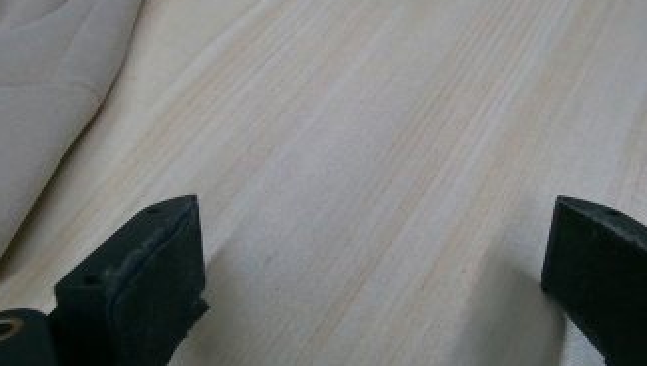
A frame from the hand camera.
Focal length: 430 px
1. From this vantage point, how far off is the point at 606,321? Report lengths in millimeters. Number only.
73
2. From where this photo was taken, how far away is the point at 558,361? Report lengths in millimeters. Number only.
94
3. Would you say the point at 194,259 or the point at 357,231 is farther from the camera?
point at 357,231
4. Need depth of the point at 490,253 from the camera. Report lengths in millimeters. Number only.
106
5. What's the distance from my viewpoint to the point at 500,209? Report lengths in millimeters. Number only.
112
6. is the point at 285,313 closer than 200 millimetres to the camera
Yes.
